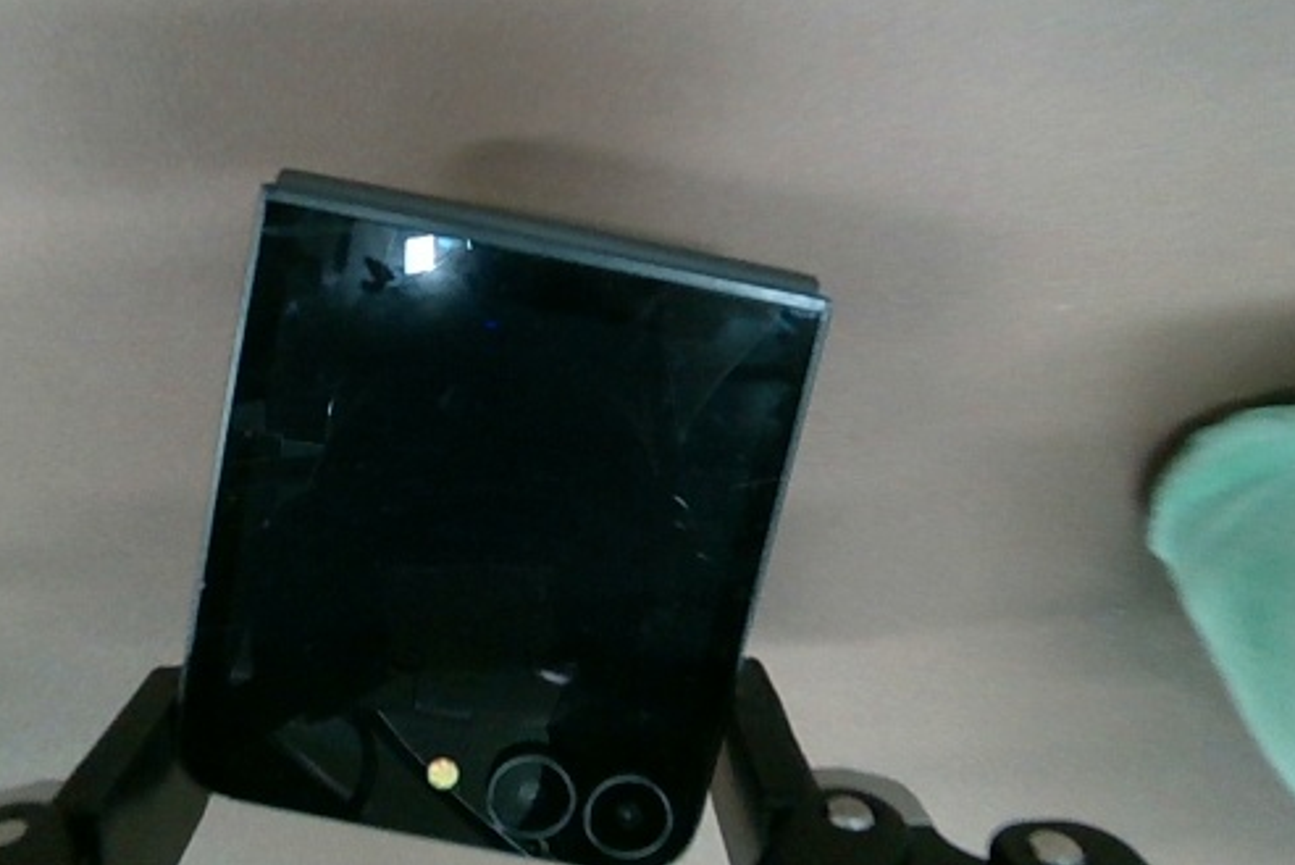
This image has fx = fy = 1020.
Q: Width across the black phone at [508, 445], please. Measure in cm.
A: 7.1 cm
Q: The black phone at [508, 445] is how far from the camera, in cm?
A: 12.8 cm
